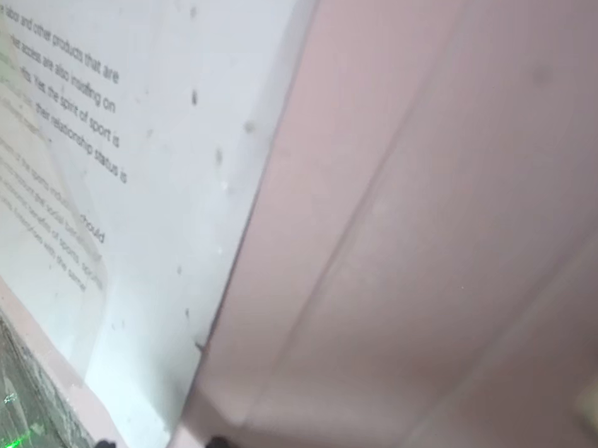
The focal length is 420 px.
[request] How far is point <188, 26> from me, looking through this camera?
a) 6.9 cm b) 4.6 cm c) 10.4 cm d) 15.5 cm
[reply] a) 6.9 cm
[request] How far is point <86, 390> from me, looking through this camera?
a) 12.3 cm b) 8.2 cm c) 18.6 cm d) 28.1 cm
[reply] a) 12.3 cm
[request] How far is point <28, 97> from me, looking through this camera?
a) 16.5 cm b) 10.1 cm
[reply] b) 10.1 cm
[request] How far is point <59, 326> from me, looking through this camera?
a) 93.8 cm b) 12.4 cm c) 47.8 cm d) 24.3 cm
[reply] b) 12.4 cm
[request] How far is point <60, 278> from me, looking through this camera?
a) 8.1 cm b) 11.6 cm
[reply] b) 11.6 cm
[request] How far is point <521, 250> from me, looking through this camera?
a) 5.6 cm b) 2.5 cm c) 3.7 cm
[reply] a) 5.6 cm
